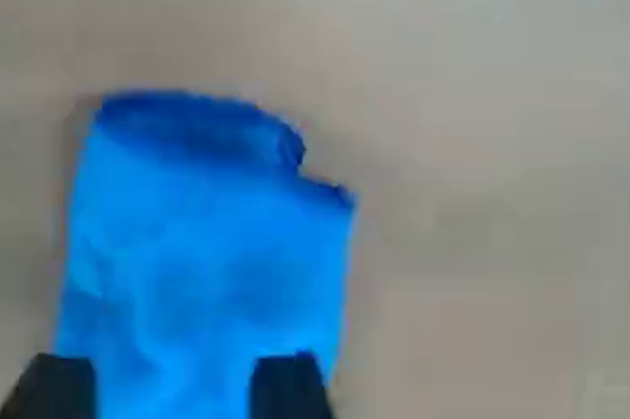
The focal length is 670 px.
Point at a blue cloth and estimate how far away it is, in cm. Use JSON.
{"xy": [206, 251], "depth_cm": 22.5}
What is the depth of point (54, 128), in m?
0.24
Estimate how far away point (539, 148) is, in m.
0.24
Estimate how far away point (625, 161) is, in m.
0.25
